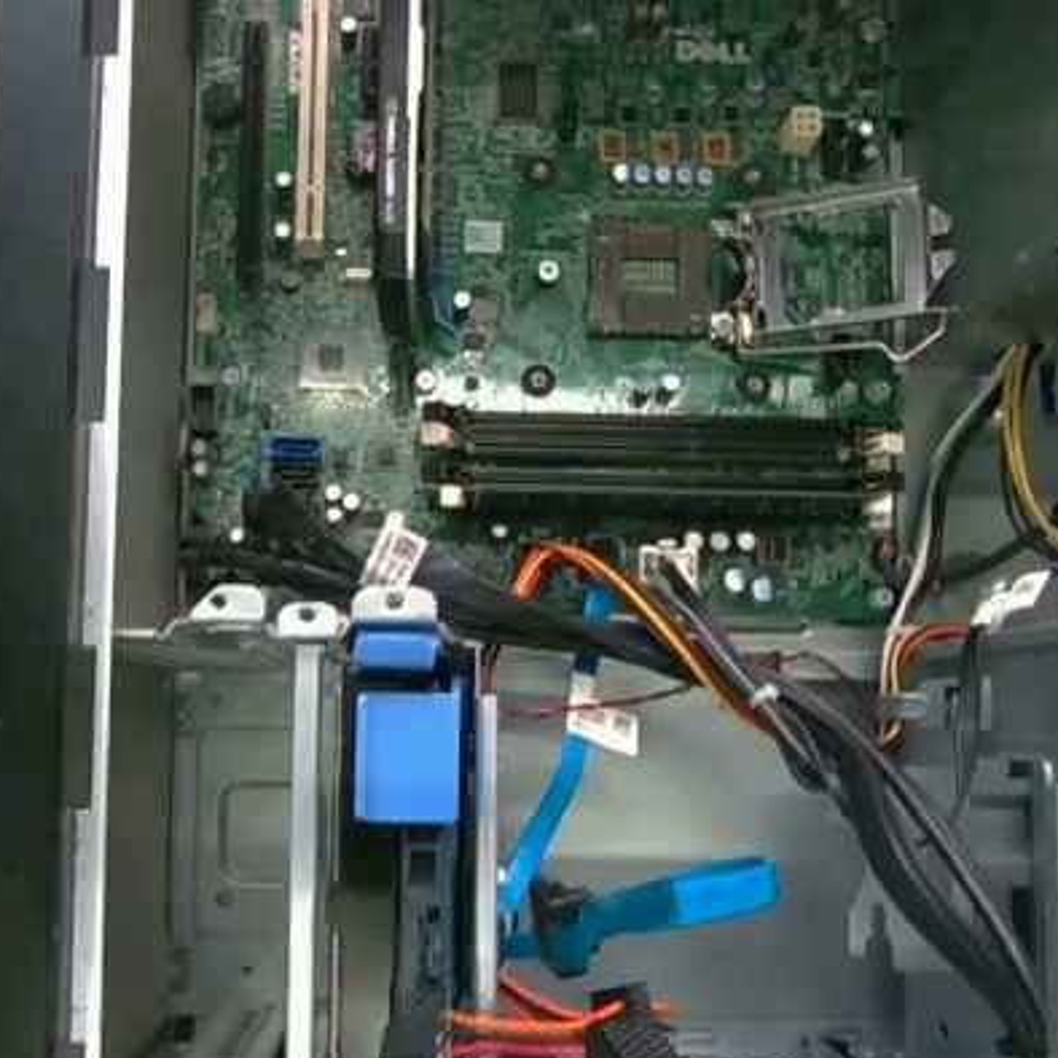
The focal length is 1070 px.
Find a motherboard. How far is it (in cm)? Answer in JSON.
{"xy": [575, 269], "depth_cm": 37.0}
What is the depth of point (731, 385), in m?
0.368
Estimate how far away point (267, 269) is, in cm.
36.7
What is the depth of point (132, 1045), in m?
0.300
